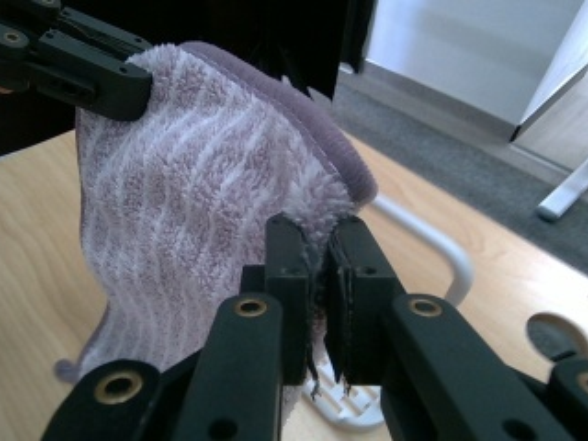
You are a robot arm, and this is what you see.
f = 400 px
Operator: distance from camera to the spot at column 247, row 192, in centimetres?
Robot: 12.1
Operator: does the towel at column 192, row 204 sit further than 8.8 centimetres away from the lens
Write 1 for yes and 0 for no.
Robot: 1
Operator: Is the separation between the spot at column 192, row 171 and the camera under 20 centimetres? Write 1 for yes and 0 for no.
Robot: 1
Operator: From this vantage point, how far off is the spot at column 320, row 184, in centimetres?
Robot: 9.8
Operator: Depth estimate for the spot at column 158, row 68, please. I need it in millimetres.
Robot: 159
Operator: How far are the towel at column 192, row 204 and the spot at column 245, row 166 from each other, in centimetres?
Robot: 2.9
